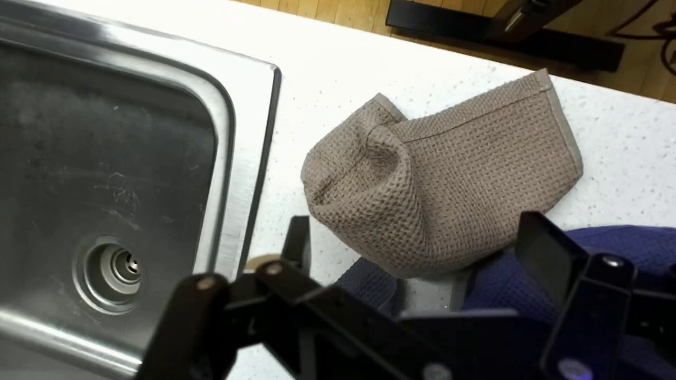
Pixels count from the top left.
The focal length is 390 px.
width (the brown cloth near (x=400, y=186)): 122 millimetres
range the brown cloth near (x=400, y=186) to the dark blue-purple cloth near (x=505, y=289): 112 millimetres
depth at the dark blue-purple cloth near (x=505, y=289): 270 millimetres
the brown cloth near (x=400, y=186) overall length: 205 millimetres
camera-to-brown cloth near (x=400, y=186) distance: 236 millimetres
